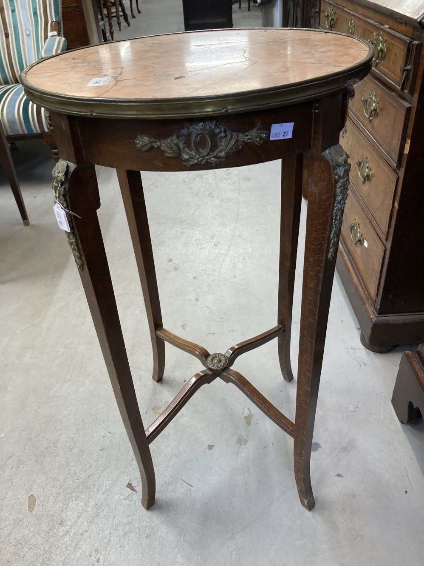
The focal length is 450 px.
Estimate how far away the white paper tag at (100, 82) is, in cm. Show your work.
Endpoints: (88, 83), (109, 80)
Actual size ≈ 3.4 cm
Size in the image = sqrt((109 - 88)^2 + (83 - 80)^2) = 21 px
Depth = focal length * actual size / size in the image = 450 * 3.4 / 21 = 72.9 cm
